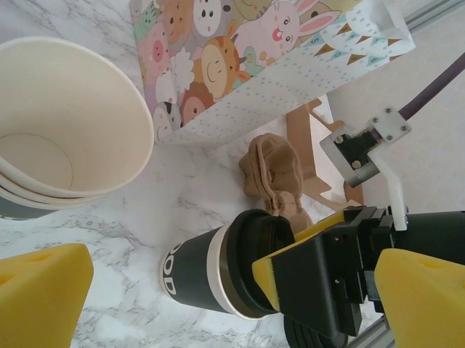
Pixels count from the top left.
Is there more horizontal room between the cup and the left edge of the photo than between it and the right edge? no
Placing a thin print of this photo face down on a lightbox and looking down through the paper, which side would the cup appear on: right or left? right
